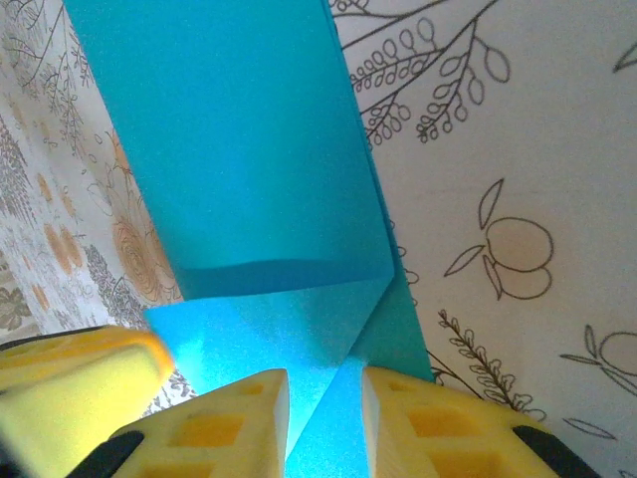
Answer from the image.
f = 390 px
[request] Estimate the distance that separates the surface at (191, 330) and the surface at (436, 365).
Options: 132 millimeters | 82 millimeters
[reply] 82 millimeters
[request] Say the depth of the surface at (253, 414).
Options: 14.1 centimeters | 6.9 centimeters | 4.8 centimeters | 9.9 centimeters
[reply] 6.9 centimeters
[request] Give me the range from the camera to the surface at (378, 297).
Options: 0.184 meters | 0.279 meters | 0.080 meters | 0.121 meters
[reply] 0.080 meters
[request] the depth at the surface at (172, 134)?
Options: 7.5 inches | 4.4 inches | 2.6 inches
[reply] 4.4 inches
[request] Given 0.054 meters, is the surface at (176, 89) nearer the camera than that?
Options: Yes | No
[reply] No
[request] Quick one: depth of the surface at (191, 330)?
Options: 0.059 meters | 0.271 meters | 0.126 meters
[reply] 0.126 meters
